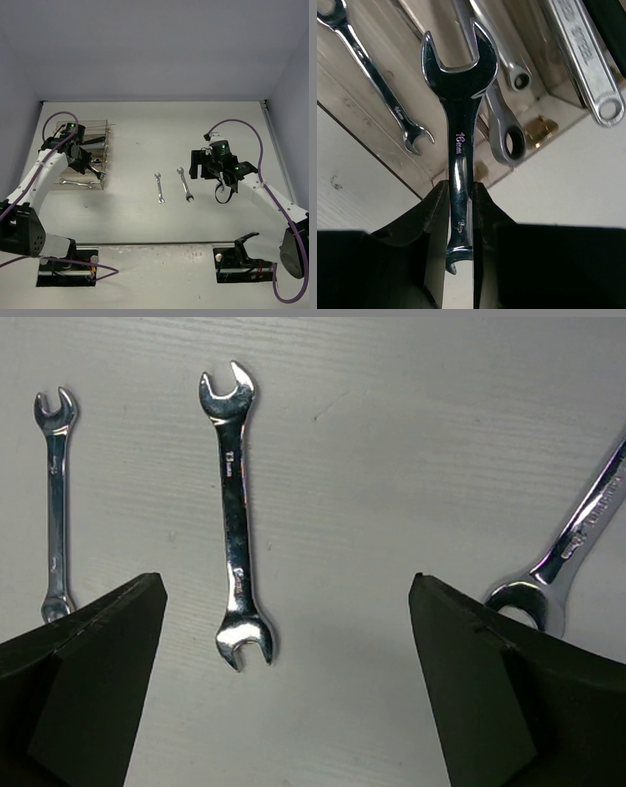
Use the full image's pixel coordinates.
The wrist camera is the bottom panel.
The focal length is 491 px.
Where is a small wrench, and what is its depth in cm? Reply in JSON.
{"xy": [55, 500], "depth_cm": 27.1}
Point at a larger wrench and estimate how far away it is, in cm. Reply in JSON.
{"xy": [611, 493], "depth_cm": 21.2}
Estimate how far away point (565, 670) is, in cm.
7.3
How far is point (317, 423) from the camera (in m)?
0.24
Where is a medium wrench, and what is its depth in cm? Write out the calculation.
Position in the image: (235, 512)
Endpoints: (227, 396), (244, 644)
Size in the image = sqrt((244 - 227)**2 + (644 - 396)**2) = 249 px
Real size ~ 12.7 cm
Distance from the camera = focal length * real size / size in the image = 491 * 12.7 / 249 = 25.0 cm
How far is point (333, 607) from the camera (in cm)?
24.6
